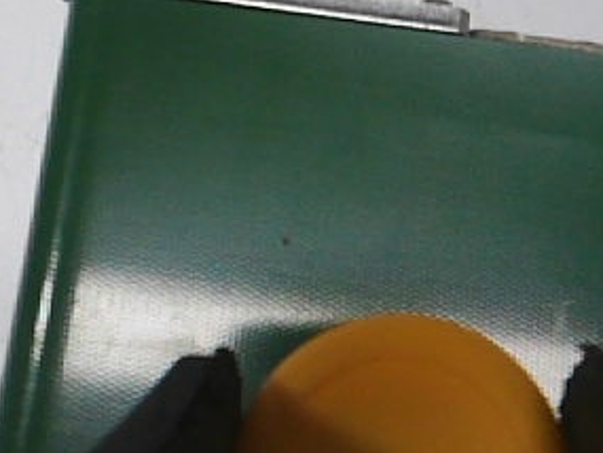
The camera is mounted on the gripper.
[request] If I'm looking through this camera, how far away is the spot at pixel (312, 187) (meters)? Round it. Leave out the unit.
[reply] 0.20
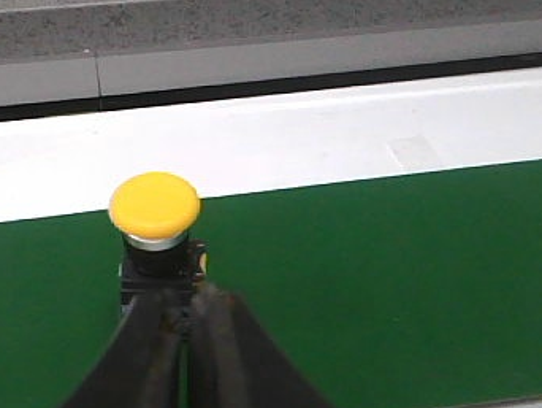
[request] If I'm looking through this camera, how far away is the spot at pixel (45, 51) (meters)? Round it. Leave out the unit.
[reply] 0.56
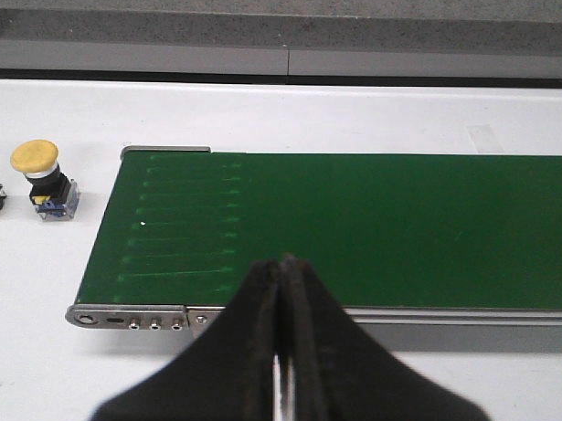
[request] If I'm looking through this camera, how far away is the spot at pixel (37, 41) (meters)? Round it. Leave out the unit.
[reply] 0.53
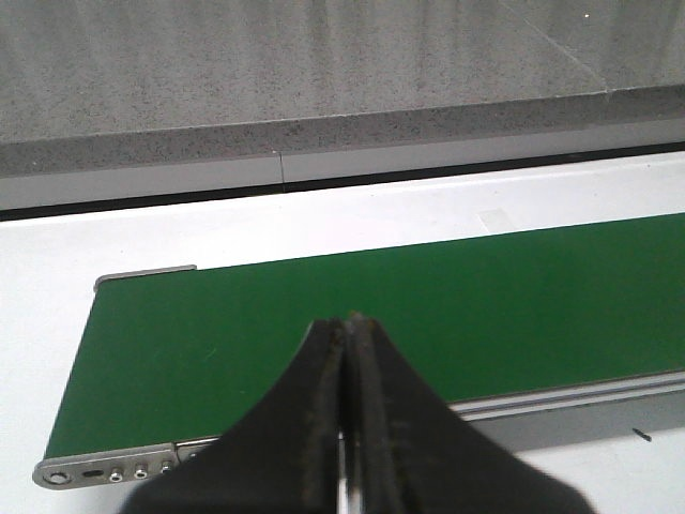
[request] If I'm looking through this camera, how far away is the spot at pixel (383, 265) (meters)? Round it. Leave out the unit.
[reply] 0.43
